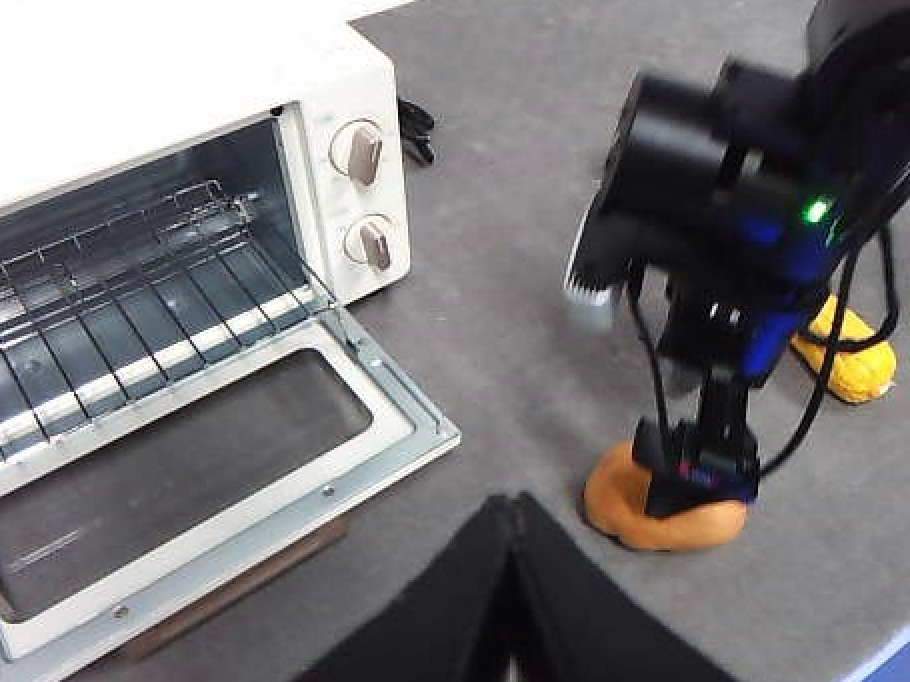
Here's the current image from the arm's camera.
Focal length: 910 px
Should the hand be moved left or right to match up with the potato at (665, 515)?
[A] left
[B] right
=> B
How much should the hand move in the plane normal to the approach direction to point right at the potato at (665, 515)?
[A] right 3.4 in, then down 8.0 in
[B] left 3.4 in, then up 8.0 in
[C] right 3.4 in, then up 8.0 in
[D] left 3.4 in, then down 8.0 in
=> A
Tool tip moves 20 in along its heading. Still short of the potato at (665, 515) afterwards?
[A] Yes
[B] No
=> B
